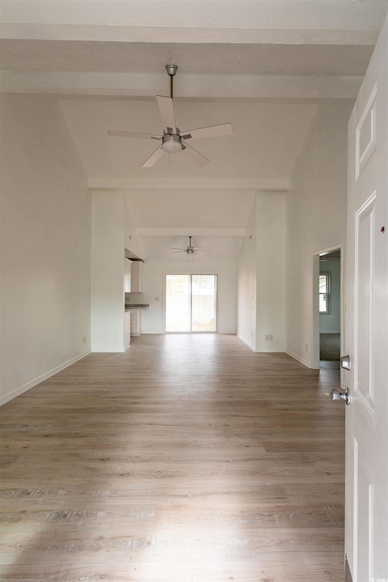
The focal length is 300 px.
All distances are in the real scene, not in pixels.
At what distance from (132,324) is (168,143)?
6.58 metres

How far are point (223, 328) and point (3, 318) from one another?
23.4ft

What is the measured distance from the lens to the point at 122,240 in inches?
239

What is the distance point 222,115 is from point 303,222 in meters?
2.19

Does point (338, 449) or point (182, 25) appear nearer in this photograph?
point (182, 25)

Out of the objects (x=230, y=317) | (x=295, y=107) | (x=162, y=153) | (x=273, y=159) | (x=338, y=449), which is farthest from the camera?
(x=230, y=317)

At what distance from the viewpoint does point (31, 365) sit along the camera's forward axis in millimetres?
3812

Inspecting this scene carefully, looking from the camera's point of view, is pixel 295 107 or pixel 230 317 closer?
pixel 295 107

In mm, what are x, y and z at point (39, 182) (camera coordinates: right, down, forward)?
(-2037, -1423, 3951)

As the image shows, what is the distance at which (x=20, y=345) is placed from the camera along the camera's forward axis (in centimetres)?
352

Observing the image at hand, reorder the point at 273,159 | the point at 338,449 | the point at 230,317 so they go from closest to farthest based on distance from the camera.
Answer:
the point at 338,449
the point at 273,159
the point at 230,317

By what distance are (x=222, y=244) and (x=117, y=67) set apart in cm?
670

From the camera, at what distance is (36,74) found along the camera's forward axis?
239 centimetres

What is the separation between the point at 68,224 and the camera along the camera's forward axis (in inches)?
195

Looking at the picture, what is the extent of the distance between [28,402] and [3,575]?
2.23m

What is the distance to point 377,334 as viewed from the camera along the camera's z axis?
0.81 m

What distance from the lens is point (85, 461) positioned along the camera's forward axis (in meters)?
2.14

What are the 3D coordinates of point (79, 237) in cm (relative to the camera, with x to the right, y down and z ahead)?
(-207, -96, 543)

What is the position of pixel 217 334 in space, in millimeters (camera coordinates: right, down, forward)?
(720, 1337, 9266)

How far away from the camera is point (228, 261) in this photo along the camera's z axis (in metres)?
9.60

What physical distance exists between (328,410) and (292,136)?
4267mm

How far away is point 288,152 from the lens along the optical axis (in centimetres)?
529

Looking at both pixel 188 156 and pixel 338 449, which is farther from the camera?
pixel 188 156
